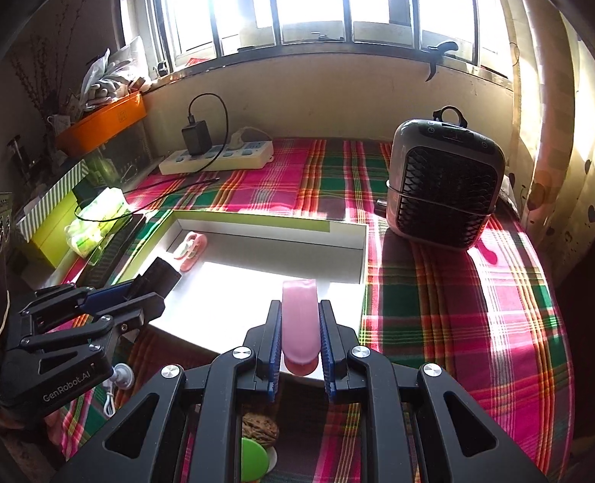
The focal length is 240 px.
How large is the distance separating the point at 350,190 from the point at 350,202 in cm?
3.3

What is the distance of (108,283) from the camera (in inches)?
9.65

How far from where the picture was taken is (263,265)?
24.2cm

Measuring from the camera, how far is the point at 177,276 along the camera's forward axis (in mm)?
160

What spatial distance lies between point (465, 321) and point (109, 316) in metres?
0.28

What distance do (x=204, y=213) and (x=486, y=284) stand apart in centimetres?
33.7

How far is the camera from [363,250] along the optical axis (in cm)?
23.2

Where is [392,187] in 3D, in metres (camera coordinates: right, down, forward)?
(0.096, -0.054, 0.218)

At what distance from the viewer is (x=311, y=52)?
356 mm

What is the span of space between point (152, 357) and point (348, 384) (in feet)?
0.66

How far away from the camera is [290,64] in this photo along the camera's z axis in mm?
378

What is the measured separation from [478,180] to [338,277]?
16.5 cm

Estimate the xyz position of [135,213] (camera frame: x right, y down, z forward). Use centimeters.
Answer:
(-27.8, -5.0, 33.2)

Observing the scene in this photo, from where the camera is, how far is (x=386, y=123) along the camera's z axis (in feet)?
1.41

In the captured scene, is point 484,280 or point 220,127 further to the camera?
point 220,127

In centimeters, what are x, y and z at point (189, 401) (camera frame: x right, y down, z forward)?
(-3.7, 5.5, 6.1)

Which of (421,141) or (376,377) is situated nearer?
(376,377)

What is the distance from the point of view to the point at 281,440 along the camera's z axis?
0.412ft

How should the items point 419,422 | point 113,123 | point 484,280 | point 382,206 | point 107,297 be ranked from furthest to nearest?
1. point 113,123
2. point 382,206
3. point 484,280
4. point 107,297
5. point 419,422

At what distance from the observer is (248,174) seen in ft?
1.28

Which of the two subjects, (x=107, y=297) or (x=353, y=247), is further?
(x=353, y=247)

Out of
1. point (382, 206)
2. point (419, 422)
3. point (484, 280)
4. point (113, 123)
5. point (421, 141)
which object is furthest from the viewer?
point (113, 123)

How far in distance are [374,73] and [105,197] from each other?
562 millimetres
